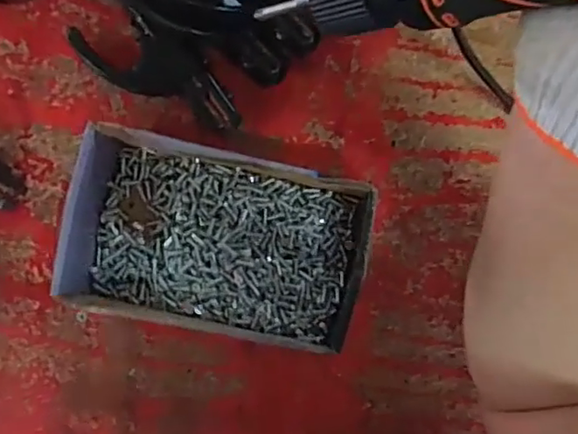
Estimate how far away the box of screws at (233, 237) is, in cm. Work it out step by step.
Edges: (62, 211), (366, 272)
Real span ≈ 22.5 cm
Span in the image = √((366 − 62)² + (272 − 211)²) = 310 px
Focal length ≈ 560 px
Depth = focal length × real span ÷ span in the image = 560 × 22.5 ÷ 310 = 40.6 cm
